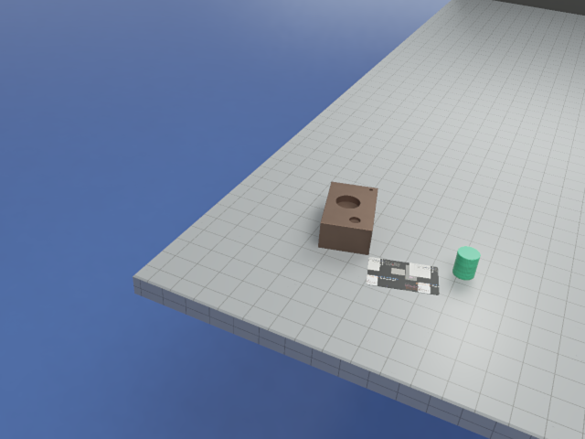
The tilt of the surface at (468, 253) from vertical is 89 deg.
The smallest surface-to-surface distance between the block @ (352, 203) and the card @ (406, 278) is 0.5 cm.
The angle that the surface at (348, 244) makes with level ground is 90 deg.
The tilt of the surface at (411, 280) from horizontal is 0 deg.
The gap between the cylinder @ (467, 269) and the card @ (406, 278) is 1.7 cm.
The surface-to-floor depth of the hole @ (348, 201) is 1.0 cm.
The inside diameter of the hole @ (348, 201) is 3.3 cm.
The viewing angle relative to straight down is 56 deg.
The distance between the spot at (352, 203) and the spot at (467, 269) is 17.5 cm.
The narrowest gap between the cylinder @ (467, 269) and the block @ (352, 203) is 10.4 cm.
